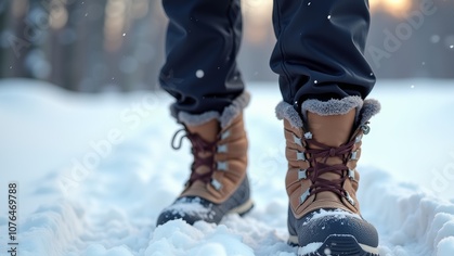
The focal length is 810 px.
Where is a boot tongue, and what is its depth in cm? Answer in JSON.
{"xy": [206, 136], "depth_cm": 146.3}
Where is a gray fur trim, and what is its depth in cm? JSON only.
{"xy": [215, 114], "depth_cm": 144.8}
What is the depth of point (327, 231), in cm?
118.2
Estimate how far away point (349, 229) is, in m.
1.184
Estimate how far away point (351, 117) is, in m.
1.265
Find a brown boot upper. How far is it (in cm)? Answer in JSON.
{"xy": [323, 163], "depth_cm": 127.2}
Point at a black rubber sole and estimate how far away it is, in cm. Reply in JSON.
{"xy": [338, 252], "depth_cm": 116.5}
